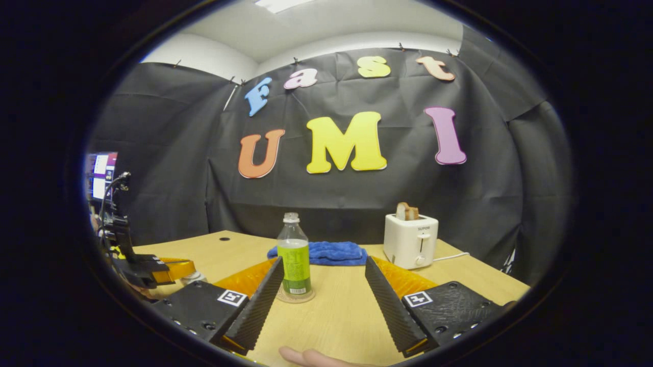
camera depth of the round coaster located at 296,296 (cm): 25.2
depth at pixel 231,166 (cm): 95.7
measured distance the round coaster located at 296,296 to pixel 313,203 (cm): 48.2
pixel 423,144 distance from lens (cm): 55.5
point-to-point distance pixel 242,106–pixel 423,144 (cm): 134.3
